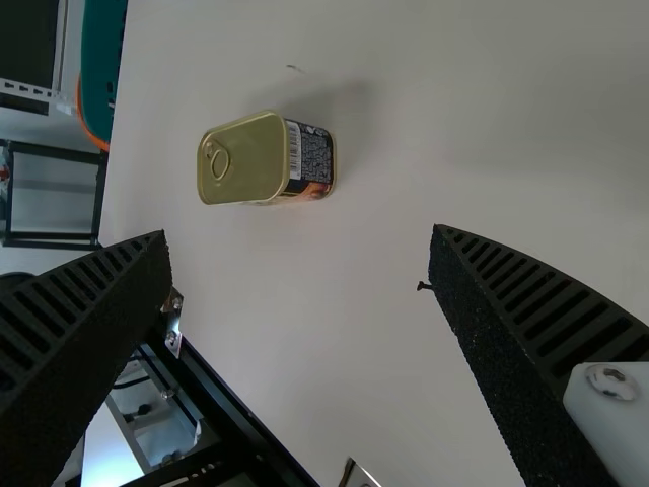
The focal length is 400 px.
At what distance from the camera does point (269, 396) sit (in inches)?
12.95

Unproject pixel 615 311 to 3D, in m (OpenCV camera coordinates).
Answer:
(0.054, 0.013, 0.073)

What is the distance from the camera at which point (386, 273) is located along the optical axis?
0.818ft

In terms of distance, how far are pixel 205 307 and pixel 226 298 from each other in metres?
0.04

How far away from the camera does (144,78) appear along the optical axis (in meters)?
0.49

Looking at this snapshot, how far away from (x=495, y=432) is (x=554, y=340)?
0.528 ft

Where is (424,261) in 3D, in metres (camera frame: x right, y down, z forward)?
(0.057, 0.011, 0.232)

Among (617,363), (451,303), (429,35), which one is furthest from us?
(429,35)

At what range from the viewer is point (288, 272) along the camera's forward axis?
1.024ft

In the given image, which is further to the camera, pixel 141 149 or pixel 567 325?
pixel 141 149

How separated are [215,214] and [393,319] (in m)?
0.21

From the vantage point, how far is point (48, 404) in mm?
69

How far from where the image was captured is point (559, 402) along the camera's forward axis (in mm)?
61

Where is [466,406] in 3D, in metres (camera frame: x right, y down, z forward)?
(0.077, 0.089, 0.215)

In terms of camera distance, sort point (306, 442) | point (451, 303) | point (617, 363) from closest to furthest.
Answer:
point (617, 363) → point (451, 303) → point (306, 442)

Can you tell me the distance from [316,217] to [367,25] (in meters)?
0.13

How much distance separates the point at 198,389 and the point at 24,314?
0.39 meters

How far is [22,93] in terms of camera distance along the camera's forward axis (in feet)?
3.43

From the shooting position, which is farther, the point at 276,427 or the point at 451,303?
the point at 276,427

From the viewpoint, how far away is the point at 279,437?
0.32 metres

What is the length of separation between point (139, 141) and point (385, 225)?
388mm

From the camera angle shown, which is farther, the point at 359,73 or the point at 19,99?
the point at 19,99

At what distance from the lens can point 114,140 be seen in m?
0.56
